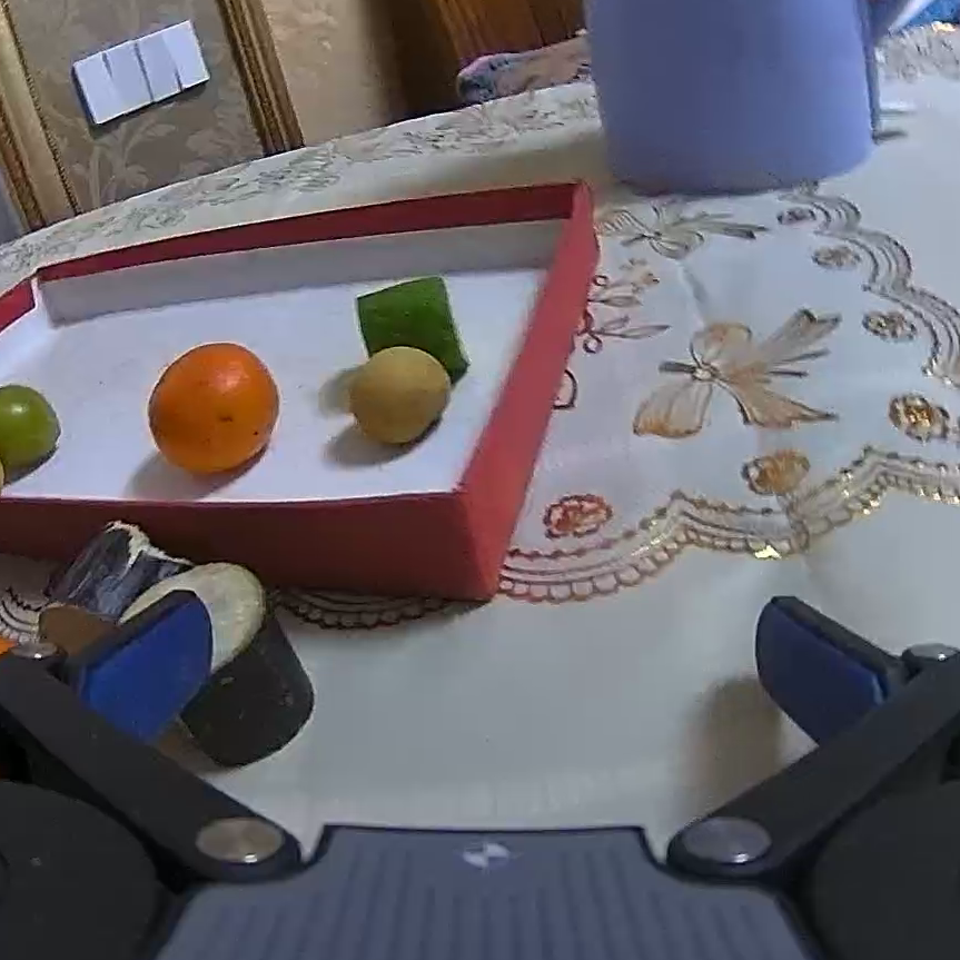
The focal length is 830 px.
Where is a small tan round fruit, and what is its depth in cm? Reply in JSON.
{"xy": [404, 385], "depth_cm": 24.2}
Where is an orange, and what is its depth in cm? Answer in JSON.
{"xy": [213, 411], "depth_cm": 24.2}
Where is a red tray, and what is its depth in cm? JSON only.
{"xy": [329, 511], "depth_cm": 18.1}
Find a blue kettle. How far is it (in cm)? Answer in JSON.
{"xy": [731, 19], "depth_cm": 34.1}
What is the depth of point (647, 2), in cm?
35.6
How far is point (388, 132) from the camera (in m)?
0.63
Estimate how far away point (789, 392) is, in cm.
23.1
